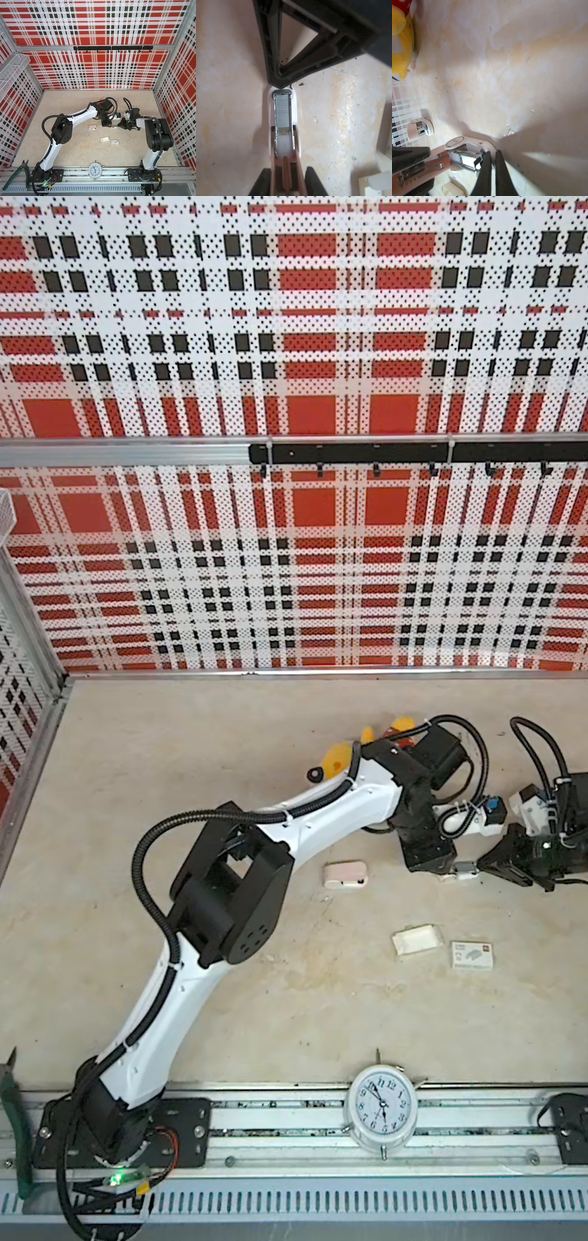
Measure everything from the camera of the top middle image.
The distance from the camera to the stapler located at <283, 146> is 11 centimetres.
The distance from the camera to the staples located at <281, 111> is 12 centimetres.
